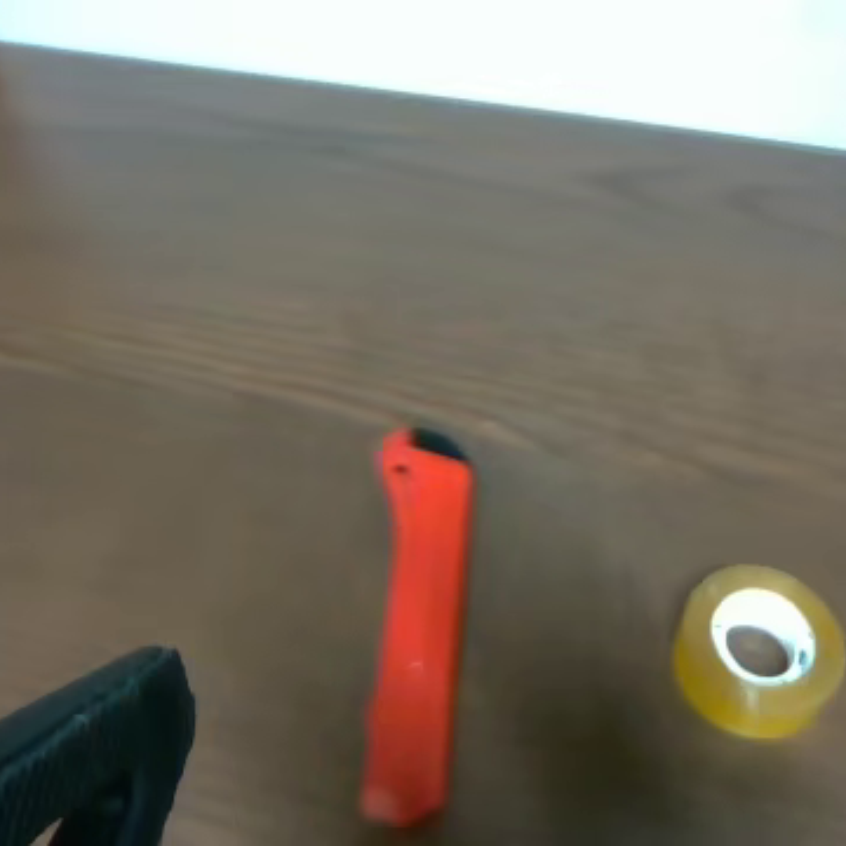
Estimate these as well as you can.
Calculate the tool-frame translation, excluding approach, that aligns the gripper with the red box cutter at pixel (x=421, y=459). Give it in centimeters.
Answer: Move the gripper 4.6 centimeters to the left and 7.3 centimeters down.
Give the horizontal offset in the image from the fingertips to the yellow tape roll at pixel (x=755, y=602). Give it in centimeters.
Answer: Approximately 7.6 centimeters to the right.
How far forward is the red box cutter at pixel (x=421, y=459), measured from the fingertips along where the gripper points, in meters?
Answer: Something like 0.194 meters.
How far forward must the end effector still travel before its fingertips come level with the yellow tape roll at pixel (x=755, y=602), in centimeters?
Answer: Around 14.3 centimeters forward.
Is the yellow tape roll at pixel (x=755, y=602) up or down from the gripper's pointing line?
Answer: You'd move down.
